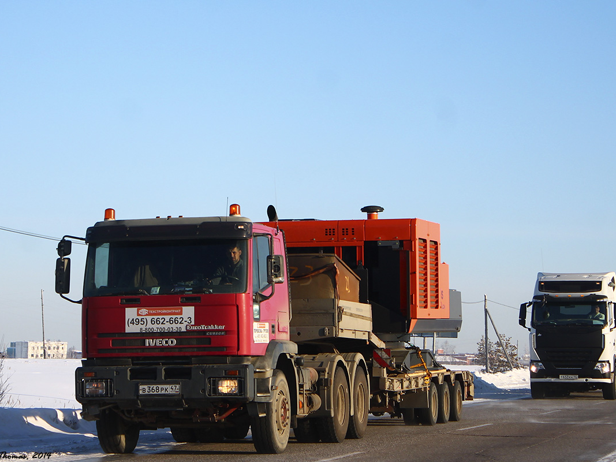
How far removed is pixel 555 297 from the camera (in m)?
25.6

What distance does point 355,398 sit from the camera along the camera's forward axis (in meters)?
13.4

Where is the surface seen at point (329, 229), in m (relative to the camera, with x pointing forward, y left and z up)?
(15.24, -0.40, 0.03)

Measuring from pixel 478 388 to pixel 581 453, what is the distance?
861 inches

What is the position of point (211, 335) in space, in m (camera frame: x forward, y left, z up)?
(10.19, 1.19, -1.28)

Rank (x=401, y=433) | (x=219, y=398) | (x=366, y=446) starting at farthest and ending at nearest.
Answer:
(x=401, y=433) → (x=366, y=446) → (x=219, y=398)

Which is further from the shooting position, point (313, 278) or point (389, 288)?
point (389, 288)

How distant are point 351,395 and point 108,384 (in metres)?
4.23

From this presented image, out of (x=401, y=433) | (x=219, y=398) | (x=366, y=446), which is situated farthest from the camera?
(x=401, y=433)

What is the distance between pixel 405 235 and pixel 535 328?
40.1 feet

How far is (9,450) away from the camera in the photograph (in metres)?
11.5

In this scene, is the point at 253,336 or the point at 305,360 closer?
the point at 253,336

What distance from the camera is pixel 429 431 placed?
49.3ft

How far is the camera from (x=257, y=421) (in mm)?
10793

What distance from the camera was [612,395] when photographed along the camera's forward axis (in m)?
25.9

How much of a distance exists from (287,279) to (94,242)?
2.76m

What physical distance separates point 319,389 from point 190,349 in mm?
2627

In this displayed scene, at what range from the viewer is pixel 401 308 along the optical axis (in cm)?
1521

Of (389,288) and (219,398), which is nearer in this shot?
(219,398)

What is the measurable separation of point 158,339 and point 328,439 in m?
3.57

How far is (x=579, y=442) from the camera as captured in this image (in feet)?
41.5

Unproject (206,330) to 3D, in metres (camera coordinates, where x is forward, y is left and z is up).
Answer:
(10.18, 1.24, -1.22)

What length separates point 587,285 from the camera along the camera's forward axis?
25341mm
